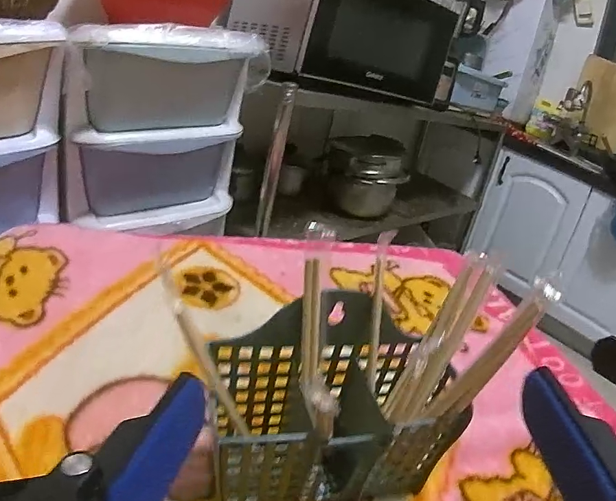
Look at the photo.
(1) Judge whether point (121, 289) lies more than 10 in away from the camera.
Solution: yes
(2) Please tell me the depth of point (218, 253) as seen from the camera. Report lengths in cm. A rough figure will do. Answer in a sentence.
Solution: From the viewpoint of this photo, point (218, 253) is 61 cm away.
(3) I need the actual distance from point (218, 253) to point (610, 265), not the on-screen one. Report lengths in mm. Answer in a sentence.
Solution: A straight line from point (218, 253) to point (610, 265) would be 1505 mm long.
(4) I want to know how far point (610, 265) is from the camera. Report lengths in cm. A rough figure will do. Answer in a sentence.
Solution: Point (610, 265) has a depth from the camera of 135 cm.
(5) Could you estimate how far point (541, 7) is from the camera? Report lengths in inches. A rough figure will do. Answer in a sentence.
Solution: In camera coordinates, point (541, 7) has a depth of 61 in.
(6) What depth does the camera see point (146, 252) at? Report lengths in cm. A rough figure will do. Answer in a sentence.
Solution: From the viewpoint of this photo, point (146, 252) is 57 cm away.
